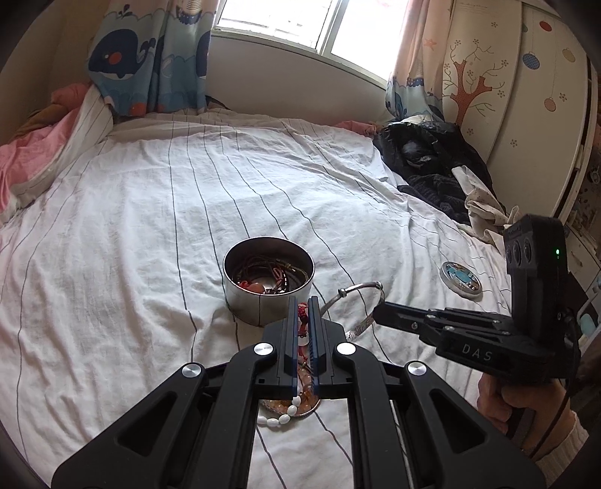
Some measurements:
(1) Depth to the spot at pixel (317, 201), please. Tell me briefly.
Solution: 47.5 cm.
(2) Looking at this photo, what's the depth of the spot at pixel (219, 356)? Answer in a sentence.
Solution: The camera is 18.7 cm from the spot at pixel (219, 356).
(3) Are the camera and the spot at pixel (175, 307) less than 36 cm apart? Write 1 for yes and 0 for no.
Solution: 1
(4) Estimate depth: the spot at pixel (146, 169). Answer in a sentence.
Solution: I'd estimate 42.1 cm.
